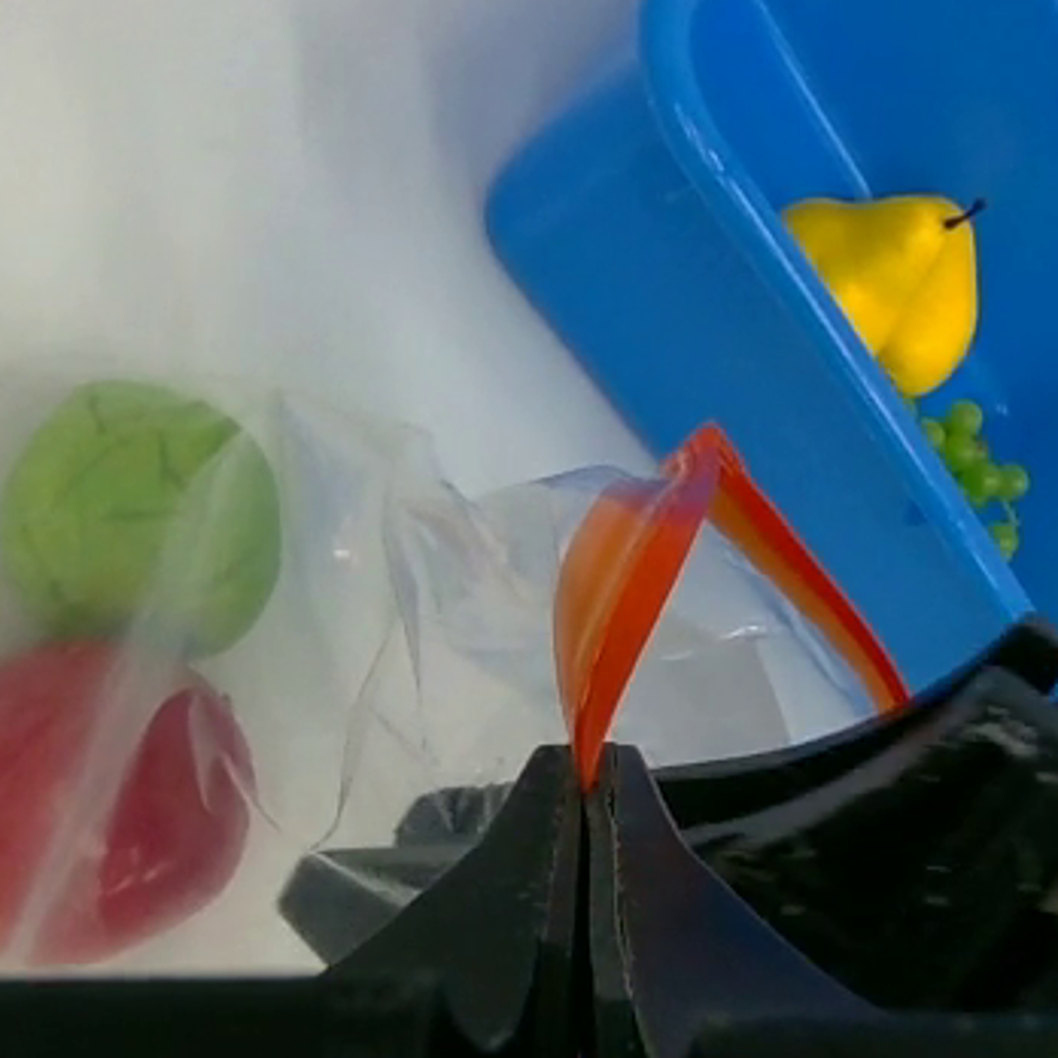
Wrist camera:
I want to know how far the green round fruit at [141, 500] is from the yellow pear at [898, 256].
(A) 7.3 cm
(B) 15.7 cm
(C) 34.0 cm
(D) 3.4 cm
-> C
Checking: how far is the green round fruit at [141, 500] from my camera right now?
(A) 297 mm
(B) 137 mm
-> A
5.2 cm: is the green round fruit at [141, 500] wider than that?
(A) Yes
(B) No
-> A
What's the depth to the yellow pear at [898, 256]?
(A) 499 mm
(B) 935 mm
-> A
